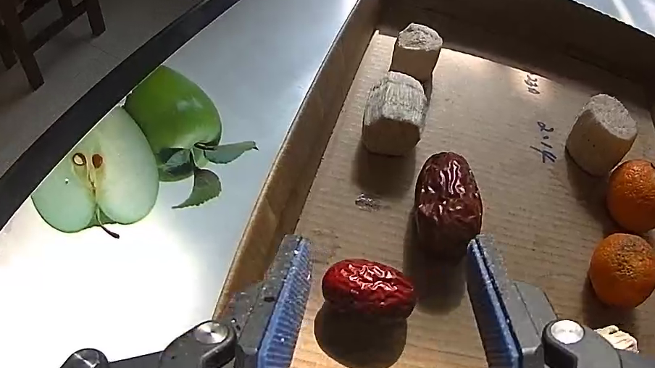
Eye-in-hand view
distance camera to the red date near column 361, row 287 (mm) = 137
the pale round chunk near column 602, row 136 depth value (mm) = 194
the red date near column 361, row 287 size along longest axis (mm) = 31
